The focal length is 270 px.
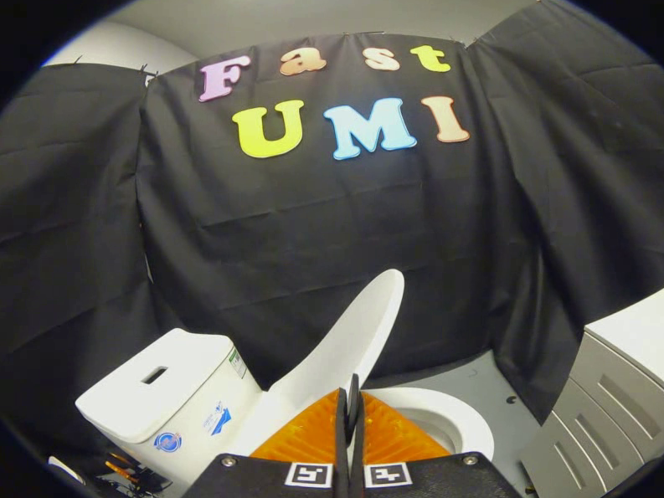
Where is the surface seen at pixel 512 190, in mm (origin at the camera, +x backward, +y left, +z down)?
(-987, -767, -317)

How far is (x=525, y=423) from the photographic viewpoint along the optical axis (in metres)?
0.501

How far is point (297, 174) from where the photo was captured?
3.626 feet

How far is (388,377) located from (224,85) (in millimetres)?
1820

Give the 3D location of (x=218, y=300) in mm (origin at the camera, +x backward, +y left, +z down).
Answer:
(-1077, 483, 235)

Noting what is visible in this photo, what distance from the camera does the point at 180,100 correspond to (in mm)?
1066

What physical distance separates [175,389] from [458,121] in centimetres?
143.2

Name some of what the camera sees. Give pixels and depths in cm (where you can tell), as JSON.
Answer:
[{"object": "grey cabinet", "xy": [616, 416]}, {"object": "floor", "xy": [474, 378], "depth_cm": 84.1}, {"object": "tank", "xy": [172, 390], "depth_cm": 30.7}, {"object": "white ceramic bowl", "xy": [448, 420]}, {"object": "toilet lid", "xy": [348, 345]}]

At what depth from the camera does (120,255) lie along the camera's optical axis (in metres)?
0.869

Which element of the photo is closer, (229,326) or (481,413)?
(481,413)

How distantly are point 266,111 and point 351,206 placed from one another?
668 millimetres

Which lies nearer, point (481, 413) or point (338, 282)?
point (481, 413)

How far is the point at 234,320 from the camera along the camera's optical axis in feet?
3.555

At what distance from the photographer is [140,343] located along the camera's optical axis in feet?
2.693

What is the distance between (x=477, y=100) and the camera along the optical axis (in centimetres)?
100.9

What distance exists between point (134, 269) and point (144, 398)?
0.845m

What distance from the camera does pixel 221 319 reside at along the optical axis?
1080 millimetres
